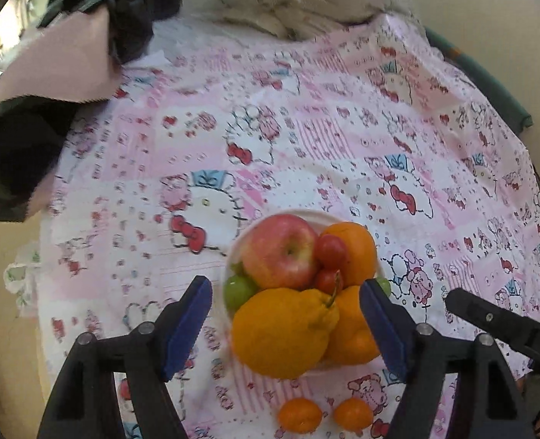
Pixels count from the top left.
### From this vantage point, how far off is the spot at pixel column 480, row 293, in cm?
Looks like 27 cm.

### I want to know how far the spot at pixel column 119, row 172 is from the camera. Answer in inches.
It's 12 in away.

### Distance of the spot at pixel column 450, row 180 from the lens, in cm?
Close to 39 cm.

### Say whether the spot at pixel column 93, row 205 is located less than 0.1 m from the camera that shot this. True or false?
false

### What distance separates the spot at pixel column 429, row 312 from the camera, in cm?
About 27 cm from the camera.

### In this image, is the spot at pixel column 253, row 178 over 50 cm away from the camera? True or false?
false

